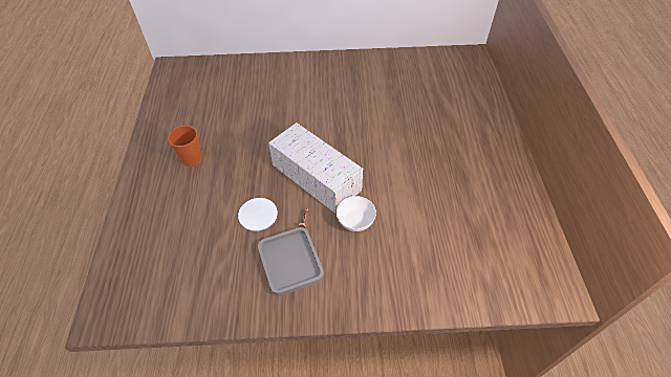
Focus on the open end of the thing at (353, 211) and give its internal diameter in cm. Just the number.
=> 9.8
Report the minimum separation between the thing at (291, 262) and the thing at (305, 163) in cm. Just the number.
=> 9.3
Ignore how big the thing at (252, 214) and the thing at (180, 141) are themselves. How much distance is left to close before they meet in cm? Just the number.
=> 20.6
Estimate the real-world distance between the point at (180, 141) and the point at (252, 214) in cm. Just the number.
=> 31.2
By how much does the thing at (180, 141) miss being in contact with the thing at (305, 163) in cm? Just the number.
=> 19.9
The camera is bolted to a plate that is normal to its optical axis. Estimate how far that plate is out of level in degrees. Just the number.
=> 37
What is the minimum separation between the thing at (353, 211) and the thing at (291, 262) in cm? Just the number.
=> 8.2
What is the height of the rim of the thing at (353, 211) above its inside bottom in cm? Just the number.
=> 3.7
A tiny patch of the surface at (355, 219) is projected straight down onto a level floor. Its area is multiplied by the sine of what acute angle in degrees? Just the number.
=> 90
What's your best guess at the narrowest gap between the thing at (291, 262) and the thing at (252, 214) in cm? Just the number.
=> 3.7
